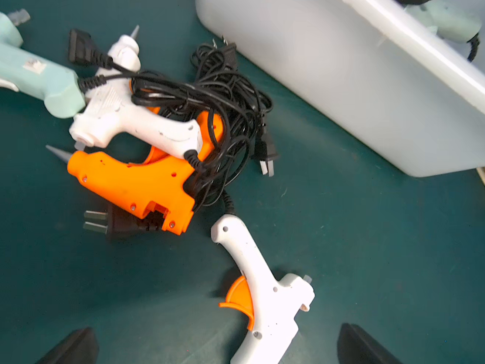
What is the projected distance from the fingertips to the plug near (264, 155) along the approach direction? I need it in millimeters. 151 millimeters ahead.
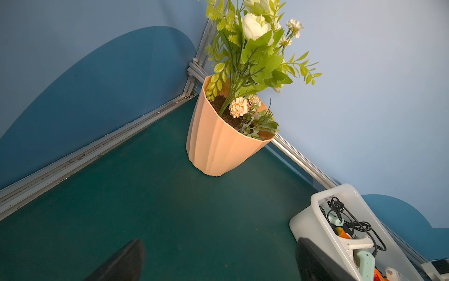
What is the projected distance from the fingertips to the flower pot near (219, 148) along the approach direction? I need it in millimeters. 229 millimeters ahead.
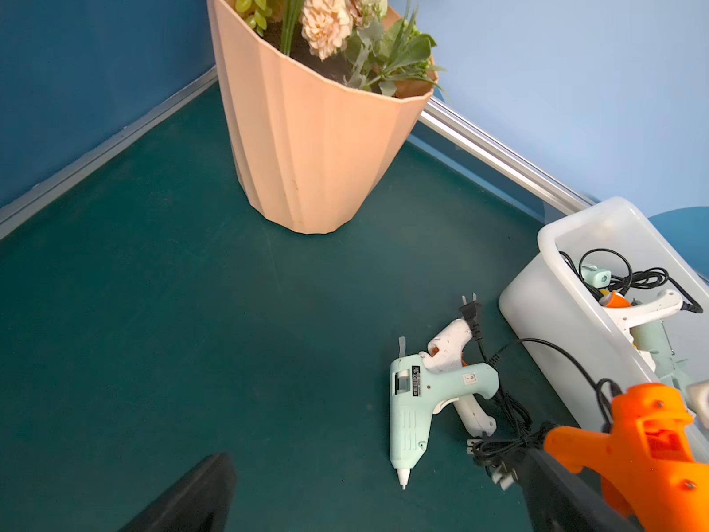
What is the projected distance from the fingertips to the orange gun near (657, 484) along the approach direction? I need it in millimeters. 31 millimeters ahead.
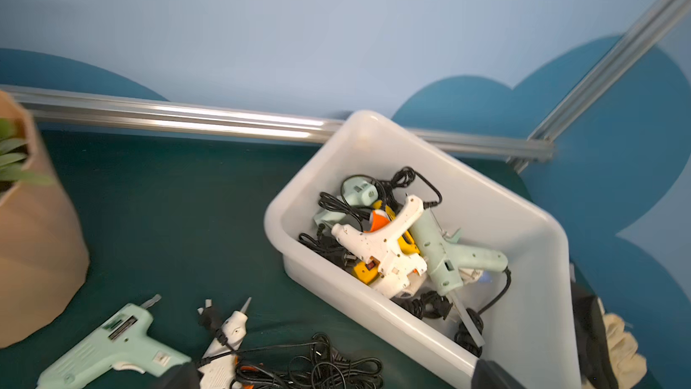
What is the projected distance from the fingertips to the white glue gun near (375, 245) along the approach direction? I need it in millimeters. 253 millimeters ahead.
